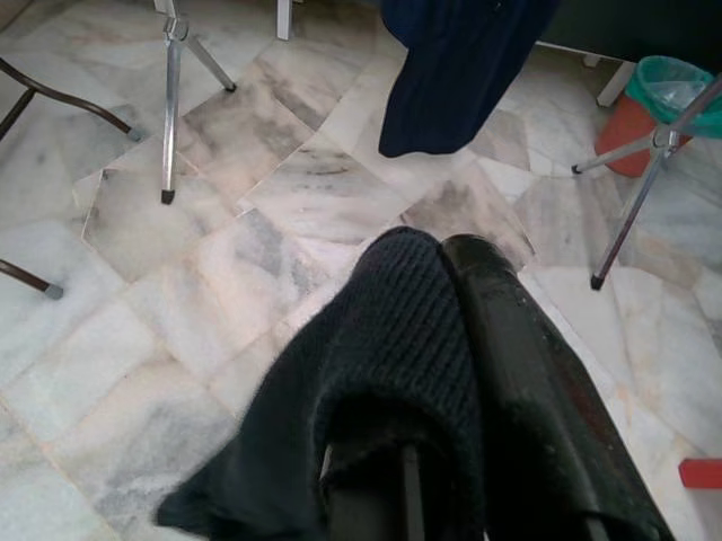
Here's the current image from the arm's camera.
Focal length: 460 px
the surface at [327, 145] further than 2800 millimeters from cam No.
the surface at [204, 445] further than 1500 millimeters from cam No.
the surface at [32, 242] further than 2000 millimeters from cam No.
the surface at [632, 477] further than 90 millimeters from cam No.
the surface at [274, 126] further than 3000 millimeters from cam No.
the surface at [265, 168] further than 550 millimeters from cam Yes.
